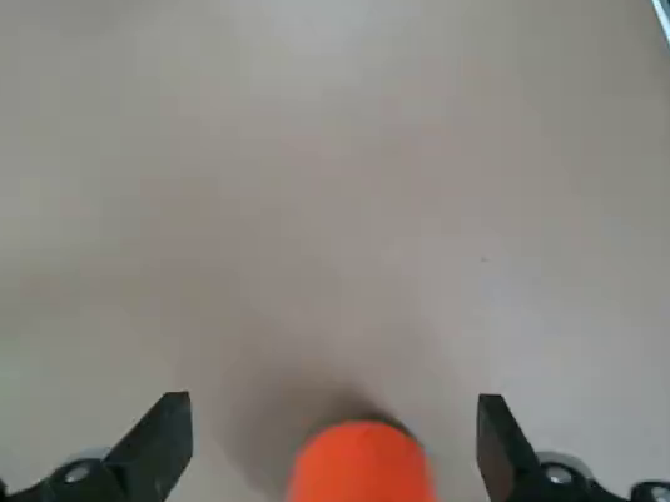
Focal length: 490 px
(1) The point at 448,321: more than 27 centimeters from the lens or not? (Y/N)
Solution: Y
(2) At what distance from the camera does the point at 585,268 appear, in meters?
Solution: 0.612 meters
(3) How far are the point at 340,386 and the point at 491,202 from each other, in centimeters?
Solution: 31.6 centimeters
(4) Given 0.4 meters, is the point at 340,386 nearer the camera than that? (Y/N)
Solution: N
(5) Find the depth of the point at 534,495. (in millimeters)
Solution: 90 millimeters
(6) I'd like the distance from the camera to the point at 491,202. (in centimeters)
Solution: 60.5 centimeters
